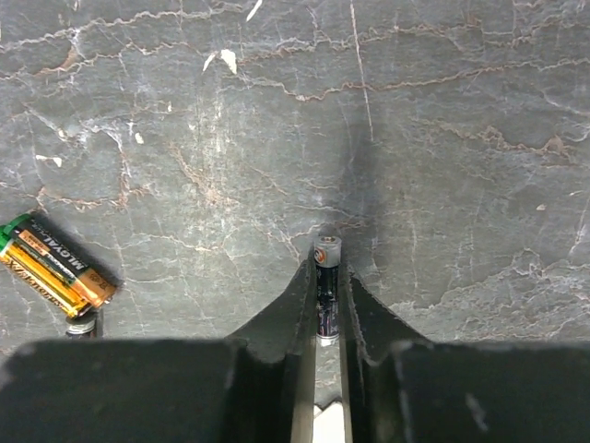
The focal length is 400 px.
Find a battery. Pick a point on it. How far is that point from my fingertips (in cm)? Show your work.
Where the fingertips would meet: at (328, 267), depth ≈ 15.0 cm
Battery: at (23, 228), depth ≈ 14.0 cm
Forward = object depth - fingertip depth = 14.0 - 15.0 = -1.0 cm
Right of the fingertips ≈ -10.8 cm
Down from the fingertips ≈ -1.5 cm
Distance = sqrt(forward^2 + right^2 + down^2) = sqrt((-1.0)^2 + (-10.8)^2 + (-1.5)^2) = 10.9 cm
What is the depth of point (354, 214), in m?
0.15
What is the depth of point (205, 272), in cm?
15.4
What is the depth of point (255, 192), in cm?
14.5
